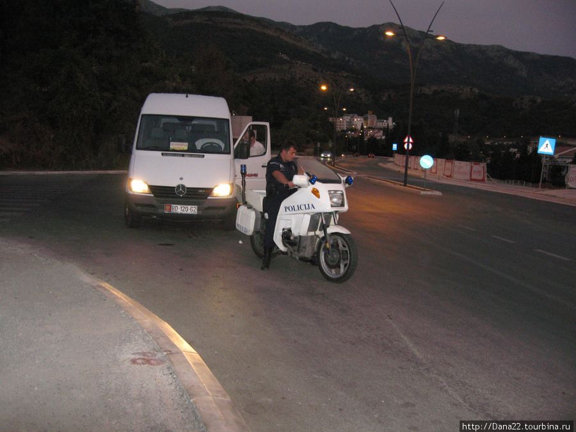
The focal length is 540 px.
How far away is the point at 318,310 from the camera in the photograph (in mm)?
6148

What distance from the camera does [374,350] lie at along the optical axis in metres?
5.04

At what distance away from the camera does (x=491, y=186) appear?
34812mm

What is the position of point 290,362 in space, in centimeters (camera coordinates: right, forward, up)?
(2, 466, -125)

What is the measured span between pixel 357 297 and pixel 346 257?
2.01ft

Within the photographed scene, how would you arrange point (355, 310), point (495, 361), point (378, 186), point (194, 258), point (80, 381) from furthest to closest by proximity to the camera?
point (378, 186), point (194, 258), point (355, 310), point (495, 361), point (80, 381)

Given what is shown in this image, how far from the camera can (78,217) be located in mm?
12008

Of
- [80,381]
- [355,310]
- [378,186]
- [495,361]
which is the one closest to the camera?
[80,381]

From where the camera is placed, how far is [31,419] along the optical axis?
3.22m

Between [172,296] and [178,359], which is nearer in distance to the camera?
[178,359]

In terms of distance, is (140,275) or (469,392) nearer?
(469,392)

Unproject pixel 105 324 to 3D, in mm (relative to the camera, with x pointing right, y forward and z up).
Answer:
(-1605, 4805, -954)

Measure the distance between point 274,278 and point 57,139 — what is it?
26.5 m

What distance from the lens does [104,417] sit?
329 cm

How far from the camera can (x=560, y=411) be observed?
13.1ft

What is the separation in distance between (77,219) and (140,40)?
31.9 meters

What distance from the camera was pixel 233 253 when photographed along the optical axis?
355 inches

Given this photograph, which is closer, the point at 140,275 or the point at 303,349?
the point at 303,349

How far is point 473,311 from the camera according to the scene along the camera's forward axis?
21.3 feet

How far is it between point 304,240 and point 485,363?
10.4 feet

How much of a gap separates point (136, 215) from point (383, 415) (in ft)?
23.9

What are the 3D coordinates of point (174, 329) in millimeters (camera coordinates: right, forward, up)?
(-1081, 5184, -1084)

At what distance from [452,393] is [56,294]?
3960mm
